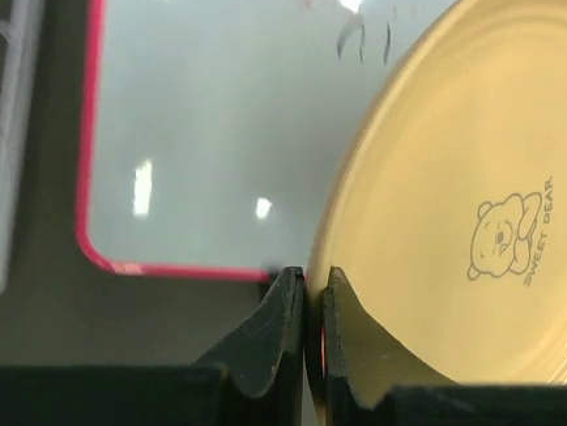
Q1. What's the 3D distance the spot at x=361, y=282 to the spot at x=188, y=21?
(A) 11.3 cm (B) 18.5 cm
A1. B

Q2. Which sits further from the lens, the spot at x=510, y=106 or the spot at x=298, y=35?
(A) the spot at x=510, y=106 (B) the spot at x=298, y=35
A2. B

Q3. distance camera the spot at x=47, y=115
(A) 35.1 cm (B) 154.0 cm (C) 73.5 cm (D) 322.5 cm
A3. A

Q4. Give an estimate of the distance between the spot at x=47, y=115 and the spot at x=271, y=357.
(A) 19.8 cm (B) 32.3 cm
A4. B

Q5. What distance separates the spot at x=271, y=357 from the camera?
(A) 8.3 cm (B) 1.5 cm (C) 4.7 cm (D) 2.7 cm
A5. A

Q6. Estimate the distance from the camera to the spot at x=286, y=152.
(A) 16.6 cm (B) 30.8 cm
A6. B

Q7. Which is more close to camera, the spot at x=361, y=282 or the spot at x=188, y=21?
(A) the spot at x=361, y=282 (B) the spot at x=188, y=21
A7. A

